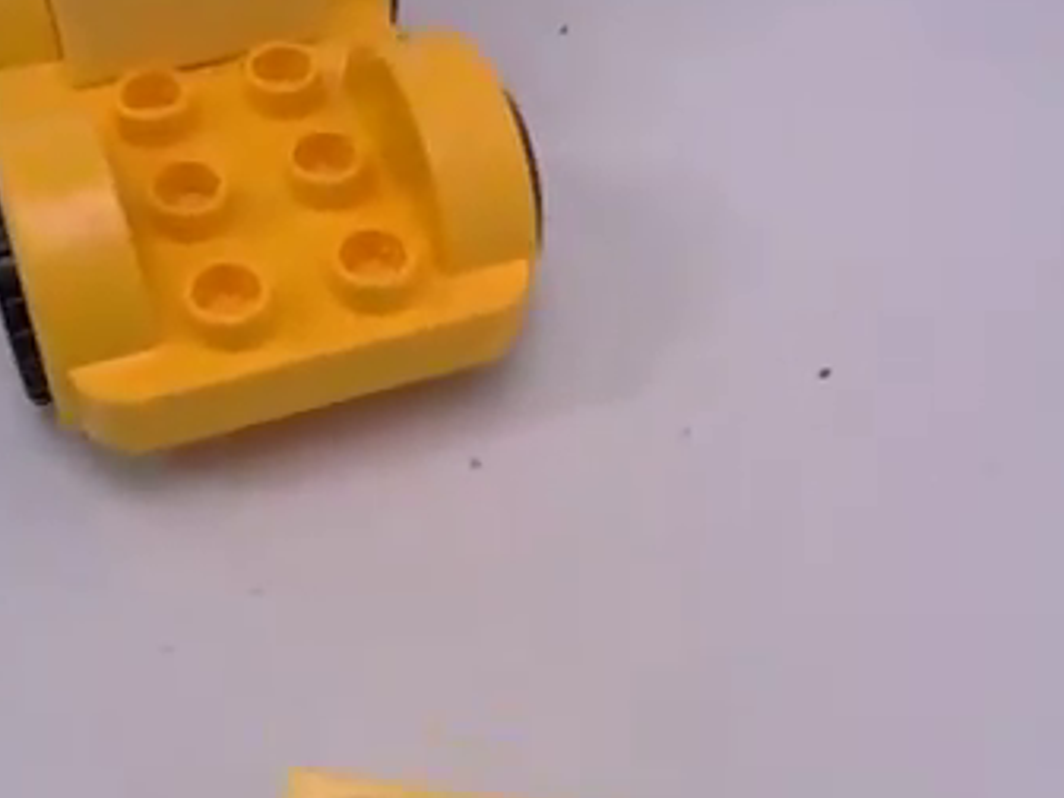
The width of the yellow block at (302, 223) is 2 in.
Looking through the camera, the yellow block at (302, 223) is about 5 in away.
